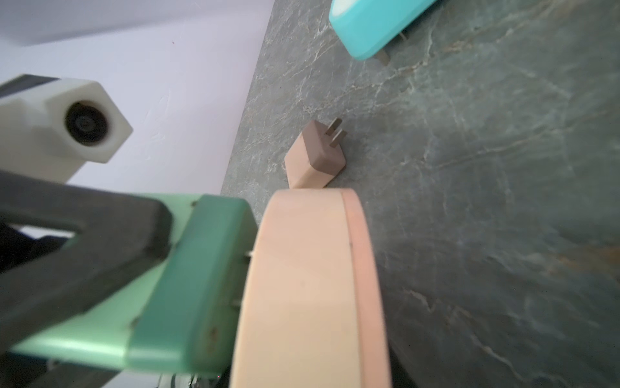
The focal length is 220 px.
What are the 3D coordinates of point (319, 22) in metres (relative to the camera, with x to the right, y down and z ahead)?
(0.010, -0.163, 0.227)

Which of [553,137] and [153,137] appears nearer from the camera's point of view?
[553,137]

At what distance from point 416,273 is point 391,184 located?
0.148 ft

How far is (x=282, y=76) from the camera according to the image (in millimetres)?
271

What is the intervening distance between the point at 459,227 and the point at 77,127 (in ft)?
0.624

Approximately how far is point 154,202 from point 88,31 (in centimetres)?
44.0

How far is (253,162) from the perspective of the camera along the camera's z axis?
0.287 m

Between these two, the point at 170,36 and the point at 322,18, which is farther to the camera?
the point at 170,36

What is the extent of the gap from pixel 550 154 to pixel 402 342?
0.272 ft

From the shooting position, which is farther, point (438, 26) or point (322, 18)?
point (322, 18)

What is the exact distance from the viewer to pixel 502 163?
8.9 centimetres

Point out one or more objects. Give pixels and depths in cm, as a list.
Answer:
- pink adapter [315,155]: 14.0 cm

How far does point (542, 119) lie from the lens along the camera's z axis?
3.25 inches

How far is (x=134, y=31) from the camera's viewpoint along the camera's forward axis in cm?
33.8

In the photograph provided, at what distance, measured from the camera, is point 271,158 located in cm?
24.9

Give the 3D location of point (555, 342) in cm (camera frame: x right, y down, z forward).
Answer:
(8.0, 4.6, 7.1)

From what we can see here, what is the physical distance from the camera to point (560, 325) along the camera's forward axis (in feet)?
0.232

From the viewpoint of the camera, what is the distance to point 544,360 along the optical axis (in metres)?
0.072
